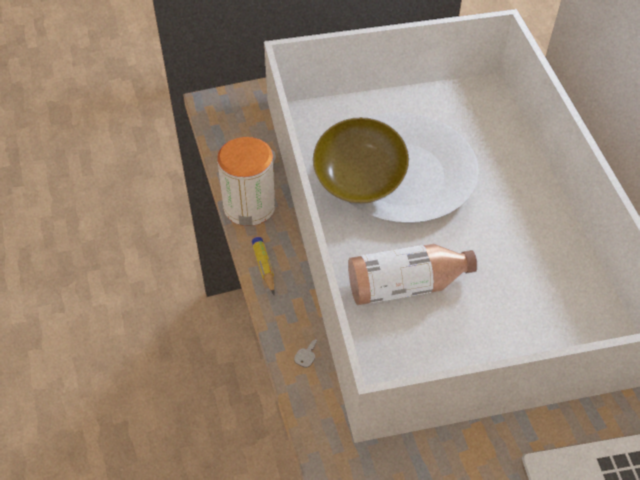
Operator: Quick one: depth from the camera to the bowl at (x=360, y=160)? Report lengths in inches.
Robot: Roughly 46.8 inches.
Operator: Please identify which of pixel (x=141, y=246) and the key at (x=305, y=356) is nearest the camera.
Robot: The key at (x=305, y=356).
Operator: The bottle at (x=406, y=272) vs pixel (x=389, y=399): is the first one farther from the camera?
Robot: Yes.
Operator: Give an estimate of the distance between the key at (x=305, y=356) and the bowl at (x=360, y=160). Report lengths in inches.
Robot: Roughly 12.5 inches.
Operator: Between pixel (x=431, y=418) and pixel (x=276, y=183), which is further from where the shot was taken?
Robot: Pixel (x=276, y=183).
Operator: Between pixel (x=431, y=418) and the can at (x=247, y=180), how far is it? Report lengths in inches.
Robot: Roughly 15.2 inches.
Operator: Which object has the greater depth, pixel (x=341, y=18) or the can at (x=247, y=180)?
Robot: Pixel (x=341, y=18).
